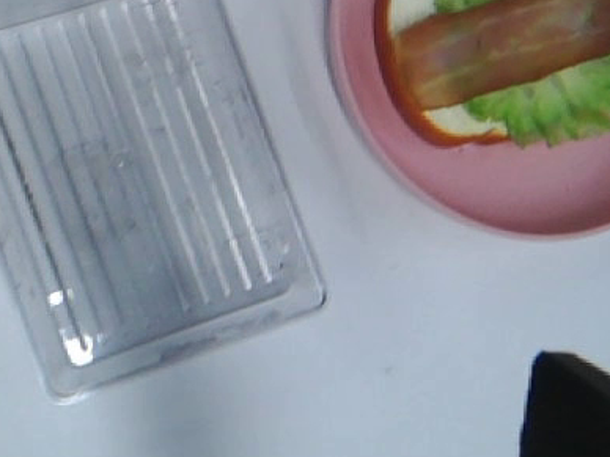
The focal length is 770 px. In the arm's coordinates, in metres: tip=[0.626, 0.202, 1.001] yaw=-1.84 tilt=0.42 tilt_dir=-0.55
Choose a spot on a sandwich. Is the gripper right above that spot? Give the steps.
Sandwich: at (519, 38)
Spot straight below the gripper: (154, 288)
Error right in the picture ~ 0.178 m
Error up in the picture ~ 0.127 m
Picture right, in the arm's axes = (cos(yaw), sin(yaw)) = (cos(-1.84), sin(-1.84)) = (-0.266, -0.964)
Picture up, in the arm's axes = (-sin(yaw), cos(yaw)) = (0.964, -0.266)
Move = error right * picture right + error up * picture up = 0.178 * (-0.266, -0.964) + 0.127 * (0.964, -0.266) = (0.075, -0.205) m
Goal = tip + move = (0.626, 0.202) + (0.075, -0.205) = (0.701, -0.003) m
Distance to move = sqrt(0.075**2 + (-0.205)**2) = 0.218 m
Lined up (within 0.02 m)? 0.218 >= 0.02, so no
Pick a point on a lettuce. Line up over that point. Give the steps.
Lettuce: at (582, 101)
Spot straight below the gripper: (154, 288)
Error right in the picture ~ 0.213 m
Error up in the picture ~ 0.098 m
Picture right, in the arm's axes = (cos(yaw), sin(yaw)) = (cos(-1.84), sin(-1.84)) = (-0.266, -0.964)
Picture up, in the arm's axes = (-sin(yaw), cos(yaw)) = (0.964, -0.266)
Move = error right * picture right + error up * picture up = 0.213 * (-0.266, -0.964) + 0.098 * (0.964, -0.266) = (0.038, -0.231) m
Goal = tip + move = (0.626, 0.202) + (0.038, -0.231) = (0.664, -0.029) m
Distance to move = sqrt(0.038**2 + (-0.231)**2) = 0.234 m
Lined up before the move (within 0.02 m)? 0.234 >= 0.02, so no
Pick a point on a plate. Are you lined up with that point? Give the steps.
Plate: at (571, 187)
Spot straight below the gripper: (154, 288)
Error right in the picture ~ 0.217 m
Error up in the picture ~ 0.055 m
Picture right, in the arm's axes = (cos(yaw), sin(yaw)) = (cos(-1.84), sin(-1.84)) = (-0.266, -0.964)
Picture up, in the arm's axes = (-sin(yaw), cos(yaw)) = (0.964, -0.266)
Move = error right * picture right + error up * picture up = 0.217 * (-0.266, -0.964) + 0.055 * (0.964, -0.266) = (-0.005, -0.224) m
Goal = tip + move = (0.626, 0.202) + (-0.005, -0.224) = (0.621, -0.022) m
Distance to move = sqrt((-0.005)**2 + (-0.224)**2) = 0.224 m
Lined up (within 0.02 m)? 0.224 >= 0.02, so no
